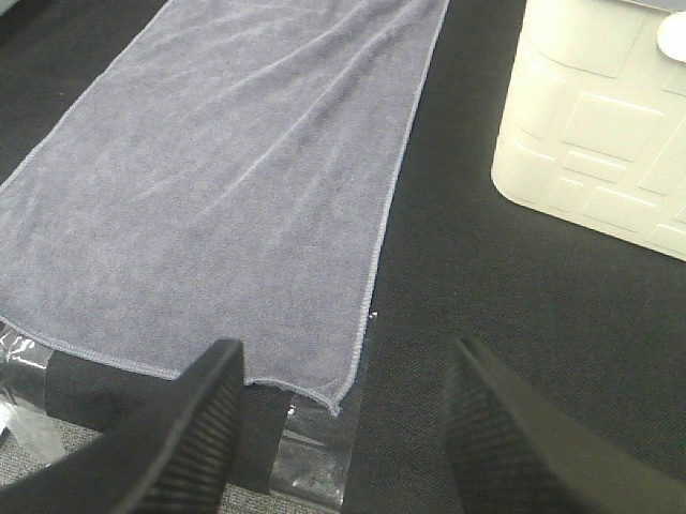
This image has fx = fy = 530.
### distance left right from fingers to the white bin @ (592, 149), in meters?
0.171 m right

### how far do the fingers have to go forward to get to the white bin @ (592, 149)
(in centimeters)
25.4 cm

